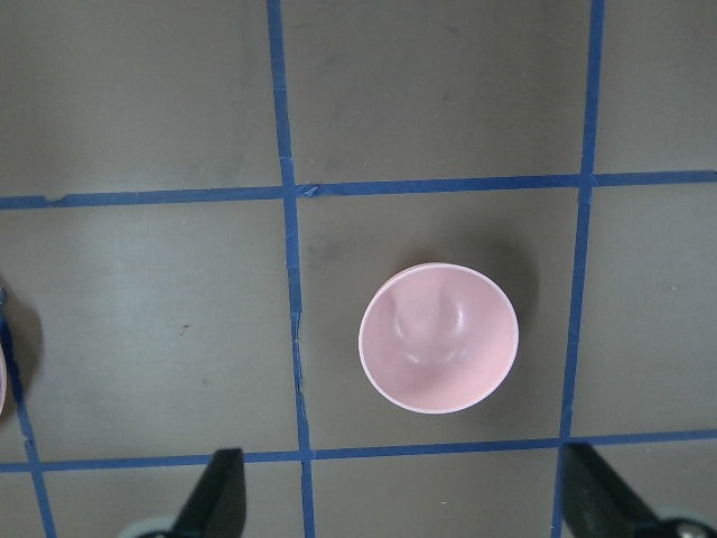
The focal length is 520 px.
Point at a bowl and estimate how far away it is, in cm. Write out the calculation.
Pixel: (439, 337)
Opposite edges: (403, 408), (473, 270)
Size in the image = sqrt((473 - 403)^2 + (408 - 270)^2) = 155 px
Actual size: about 11.9 cm
Distance from the camera = focal length * actual size / size in the image = 520 * 11.9 / 155 = 39.9 cm
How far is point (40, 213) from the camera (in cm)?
40.6
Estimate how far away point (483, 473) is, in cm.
48.3
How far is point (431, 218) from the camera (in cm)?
41.7
